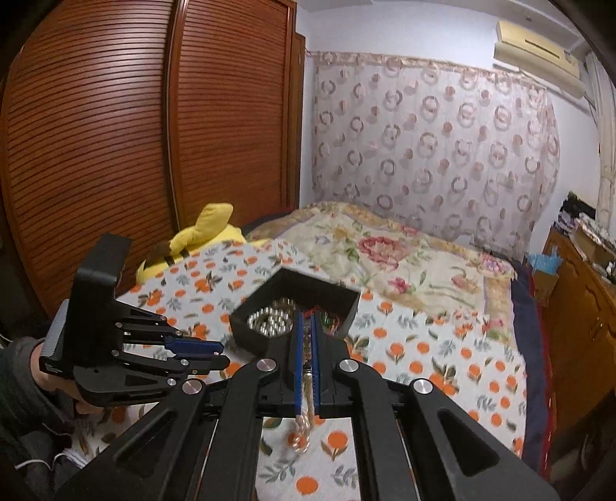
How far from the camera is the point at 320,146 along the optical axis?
2.137 meters

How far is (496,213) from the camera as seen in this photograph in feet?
4.824

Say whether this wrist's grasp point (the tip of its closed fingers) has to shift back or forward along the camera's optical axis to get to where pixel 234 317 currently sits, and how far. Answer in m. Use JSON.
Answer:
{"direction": "forward", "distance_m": 0.151}

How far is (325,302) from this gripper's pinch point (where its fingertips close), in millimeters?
224

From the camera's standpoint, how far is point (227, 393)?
63 millimetres

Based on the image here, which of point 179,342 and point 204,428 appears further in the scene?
point 179,342

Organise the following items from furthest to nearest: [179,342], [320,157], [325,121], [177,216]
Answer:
[320,157], [325,121], [177,216], [179,342]

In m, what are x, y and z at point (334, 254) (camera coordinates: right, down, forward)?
(0.124, -0.025, 1.063)

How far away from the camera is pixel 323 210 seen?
1.401 m

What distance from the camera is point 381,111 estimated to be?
1.677 meters

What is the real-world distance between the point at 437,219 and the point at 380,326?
1863 millimetres

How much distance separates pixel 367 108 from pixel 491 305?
1811 mm

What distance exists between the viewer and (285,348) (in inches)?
3.71

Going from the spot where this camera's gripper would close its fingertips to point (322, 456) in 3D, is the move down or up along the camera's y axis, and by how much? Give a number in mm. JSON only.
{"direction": "down", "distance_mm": 161}

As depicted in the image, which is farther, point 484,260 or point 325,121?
point 325,121

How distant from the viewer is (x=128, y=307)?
7.55 inches

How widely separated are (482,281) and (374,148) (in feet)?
4.833

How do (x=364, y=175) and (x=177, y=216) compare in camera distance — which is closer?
(x=177, y=216)

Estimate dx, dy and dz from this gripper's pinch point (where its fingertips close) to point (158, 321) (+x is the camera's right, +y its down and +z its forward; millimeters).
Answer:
(-153, 26, 74)

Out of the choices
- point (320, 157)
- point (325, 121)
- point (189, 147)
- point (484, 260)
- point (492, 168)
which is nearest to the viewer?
point (189, 147)

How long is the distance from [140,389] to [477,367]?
1.304ft

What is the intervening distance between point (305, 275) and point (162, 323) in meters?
0.209

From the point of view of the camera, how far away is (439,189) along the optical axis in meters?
1.708

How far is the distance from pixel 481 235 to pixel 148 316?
2200 millimetres

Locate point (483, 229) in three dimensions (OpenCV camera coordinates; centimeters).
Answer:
(150.0, -26.2, 159.0)

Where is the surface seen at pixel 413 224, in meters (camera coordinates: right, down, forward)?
(0.958, -0.323, 1.968)

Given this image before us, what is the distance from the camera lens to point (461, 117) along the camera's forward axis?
52.44 inches
